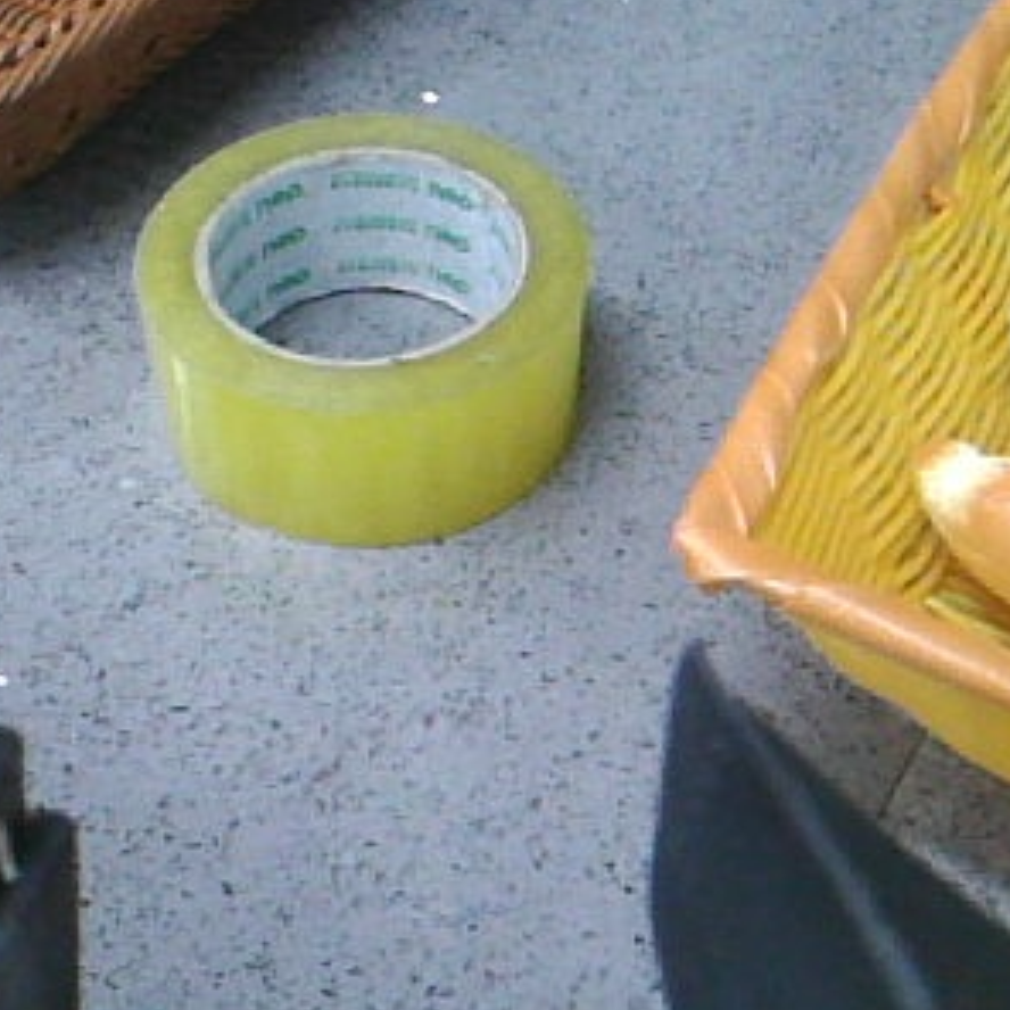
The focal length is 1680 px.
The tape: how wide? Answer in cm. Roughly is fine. 10cm
